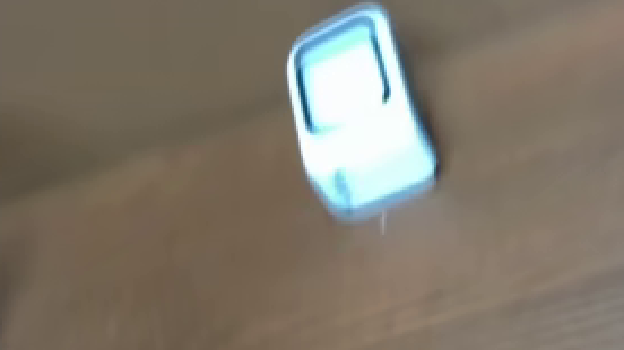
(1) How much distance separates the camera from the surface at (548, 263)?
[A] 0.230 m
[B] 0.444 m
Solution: B
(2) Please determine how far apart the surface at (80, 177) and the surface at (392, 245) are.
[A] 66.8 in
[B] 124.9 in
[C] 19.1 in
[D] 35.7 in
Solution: C
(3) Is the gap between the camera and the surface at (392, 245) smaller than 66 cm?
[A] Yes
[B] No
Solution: A
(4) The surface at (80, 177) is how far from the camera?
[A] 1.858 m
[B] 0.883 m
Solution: B
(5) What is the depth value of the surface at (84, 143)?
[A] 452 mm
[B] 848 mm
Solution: B
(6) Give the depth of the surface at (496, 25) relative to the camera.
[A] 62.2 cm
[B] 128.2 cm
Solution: A
